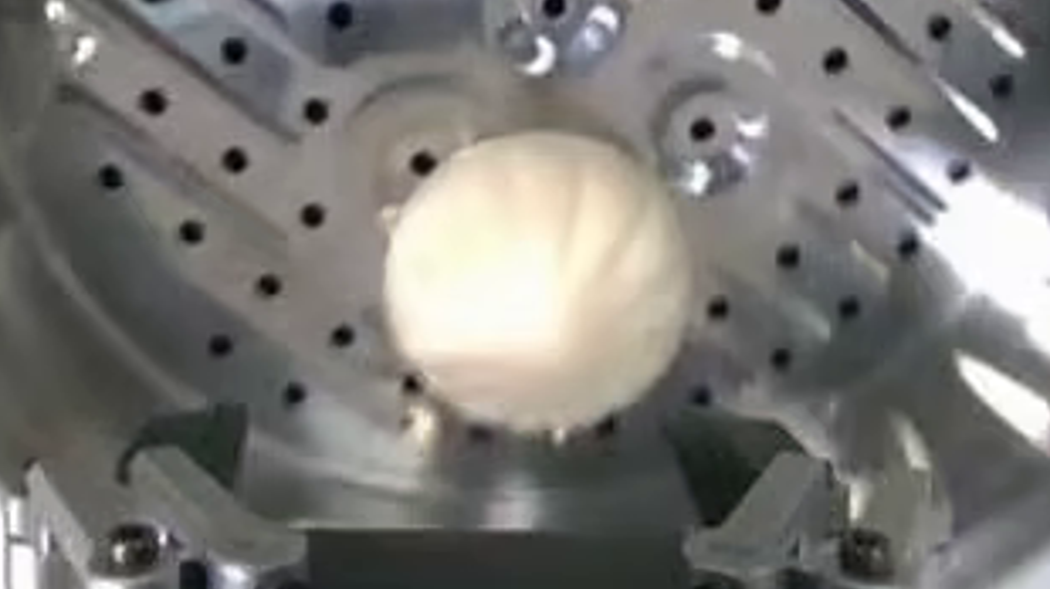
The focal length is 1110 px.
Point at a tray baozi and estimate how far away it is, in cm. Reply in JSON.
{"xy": [540, 275], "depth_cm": 25.0}
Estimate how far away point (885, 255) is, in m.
0.297
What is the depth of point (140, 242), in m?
0.289
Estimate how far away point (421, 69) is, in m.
0.276
